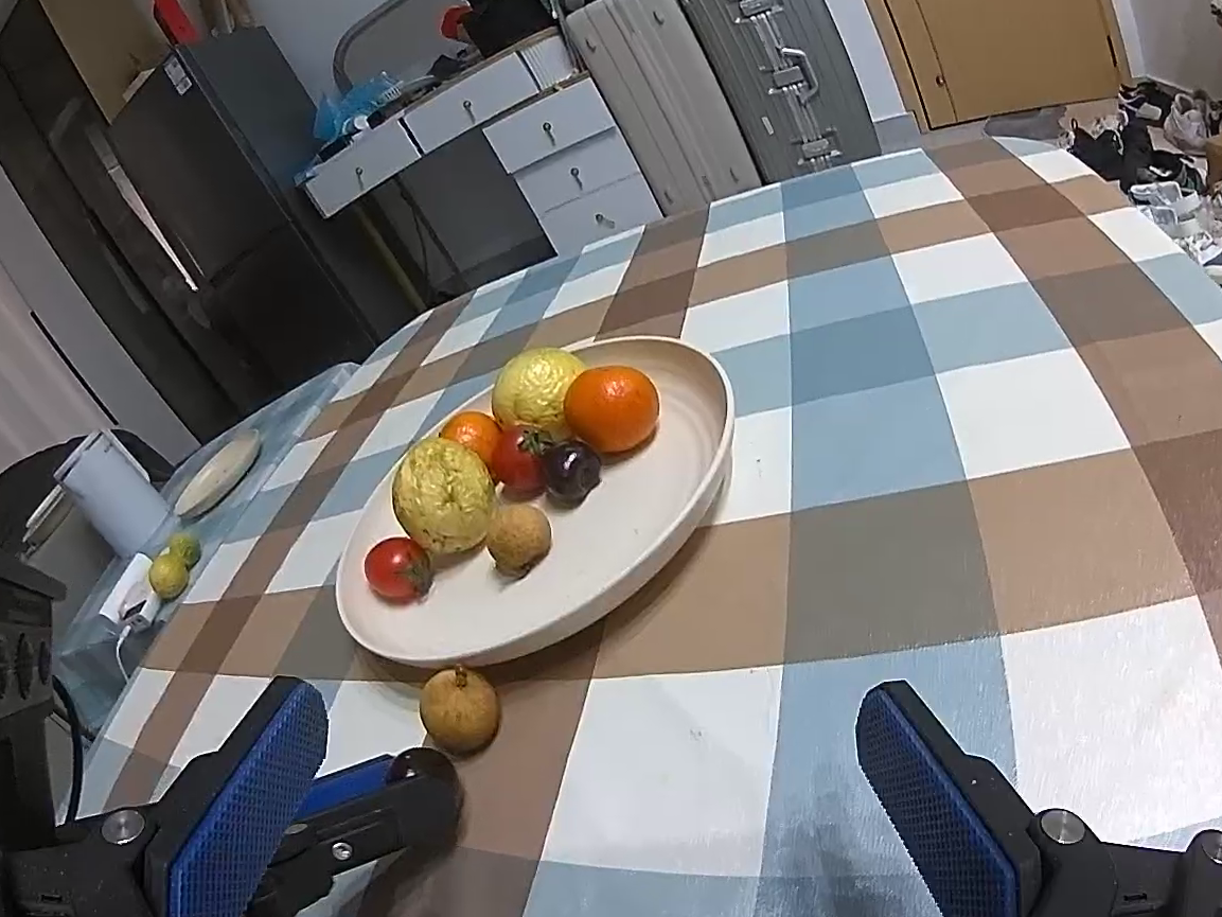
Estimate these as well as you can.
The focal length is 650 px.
Q1. To move the plate at column 234, row 457 to the centre of the picture, should it be slid right or left?
A. right B. left
A1. A. right

Q2. Sorting detections by x descending, would the plate at column 234, row 457 come after or before an object sitting exactly at the image centre?
A. after B. before
A2. A. after

